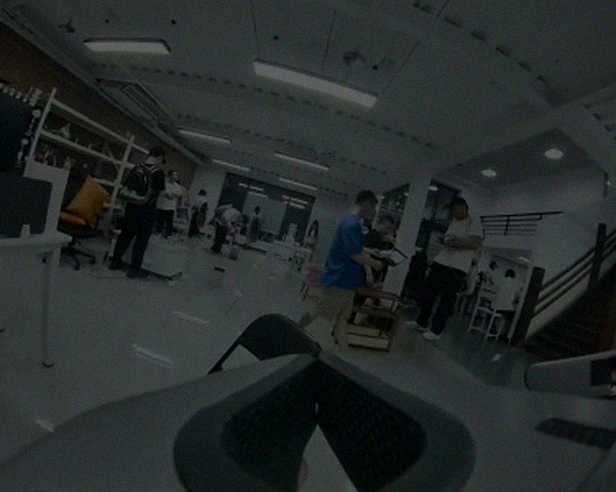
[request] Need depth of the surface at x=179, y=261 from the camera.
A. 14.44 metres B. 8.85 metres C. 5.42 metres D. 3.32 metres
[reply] D. 3.32 metres
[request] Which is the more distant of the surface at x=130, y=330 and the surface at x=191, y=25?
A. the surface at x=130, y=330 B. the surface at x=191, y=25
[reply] B. the surface at x=191, y=25
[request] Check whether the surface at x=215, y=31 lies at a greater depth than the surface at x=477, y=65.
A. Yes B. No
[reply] A. Yes
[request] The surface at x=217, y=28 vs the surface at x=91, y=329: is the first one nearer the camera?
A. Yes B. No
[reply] B. No
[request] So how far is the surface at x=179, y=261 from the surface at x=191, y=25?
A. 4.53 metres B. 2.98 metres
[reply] B. 2.98 metres
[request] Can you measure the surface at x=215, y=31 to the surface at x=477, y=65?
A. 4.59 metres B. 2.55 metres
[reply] B. 2.55 metres
